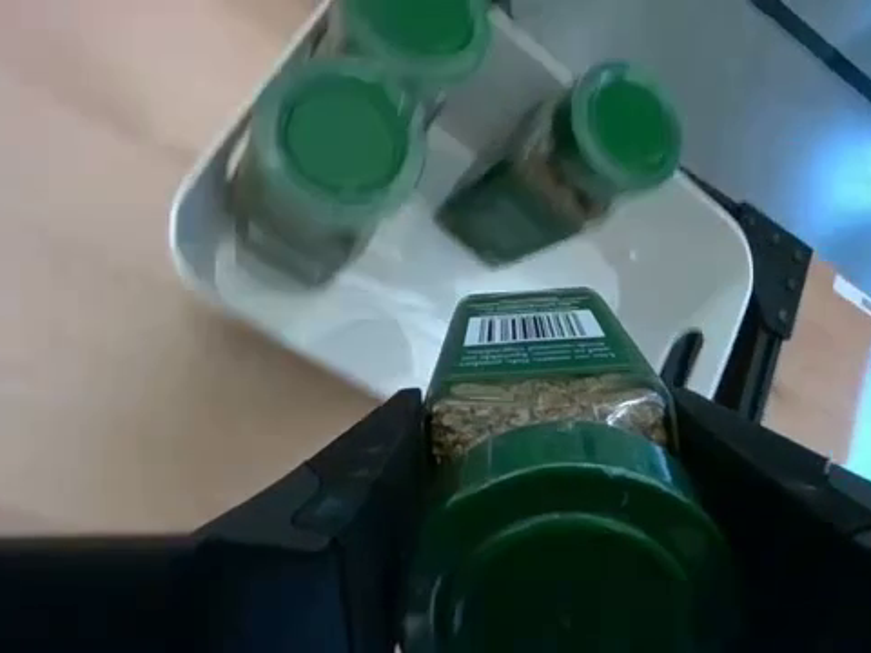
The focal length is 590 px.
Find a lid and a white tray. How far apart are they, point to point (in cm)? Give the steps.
Lid: pixel (570, 543), depth ~ 7.1 cm
White tray: pixel (663, 260), depth ~ 29.2 cm
Offset across the image ~ 9.8 cm
Depth offset = 29.2 - 7.1 = 22.1 cm
Straight-line distance = sqrt(offset across the image**2 + depth offset**2) = sqrt(9.8**2 + 22.1**2) = 24.2 cm
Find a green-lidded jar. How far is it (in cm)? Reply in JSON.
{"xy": [596, 147], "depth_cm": 18.7}
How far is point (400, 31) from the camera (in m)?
0.164
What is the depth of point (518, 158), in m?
0.218
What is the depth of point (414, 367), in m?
0.274
